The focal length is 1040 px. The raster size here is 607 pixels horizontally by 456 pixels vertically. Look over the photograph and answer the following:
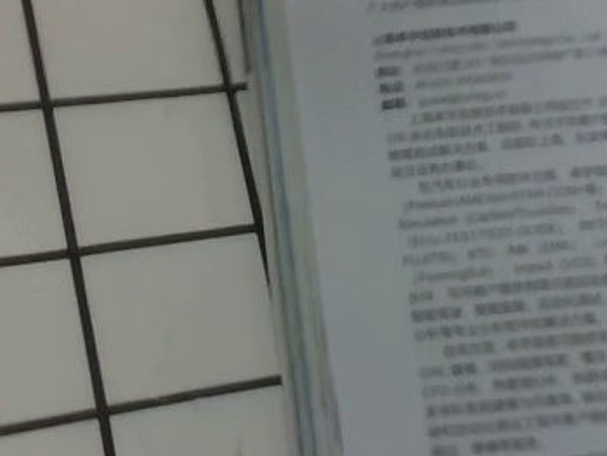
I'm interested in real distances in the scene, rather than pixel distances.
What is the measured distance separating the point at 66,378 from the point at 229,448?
48 mm

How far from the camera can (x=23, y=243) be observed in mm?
294

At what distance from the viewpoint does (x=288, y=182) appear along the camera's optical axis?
30.1 cm

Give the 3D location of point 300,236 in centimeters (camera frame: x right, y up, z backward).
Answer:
(-0.1, -0.2, -29.4)

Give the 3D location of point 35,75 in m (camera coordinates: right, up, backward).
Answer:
(-0.079, 0.045, -0.314)

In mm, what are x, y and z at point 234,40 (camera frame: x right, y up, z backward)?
(-21, 59, -333)

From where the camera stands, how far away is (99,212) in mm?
302

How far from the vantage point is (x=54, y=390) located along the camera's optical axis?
281mm

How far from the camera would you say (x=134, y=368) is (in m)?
0.288

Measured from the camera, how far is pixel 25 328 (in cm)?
28.5

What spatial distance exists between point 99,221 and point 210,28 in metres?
0.075

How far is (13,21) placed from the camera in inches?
12.55

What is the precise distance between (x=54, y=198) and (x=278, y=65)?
7.5cm

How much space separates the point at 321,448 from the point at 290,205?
70mm

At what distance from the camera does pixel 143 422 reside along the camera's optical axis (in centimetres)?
28.3

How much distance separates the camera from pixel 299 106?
310 millimetres

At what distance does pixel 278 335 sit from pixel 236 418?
27 mm

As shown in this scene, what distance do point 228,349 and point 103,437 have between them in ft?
0.139
